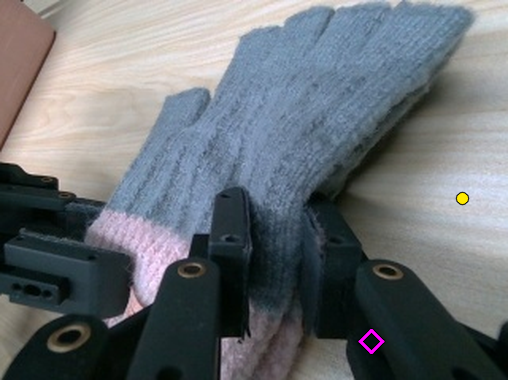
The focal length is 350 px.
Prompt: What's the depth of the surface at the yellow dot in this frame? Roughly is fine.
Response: ~4 inches

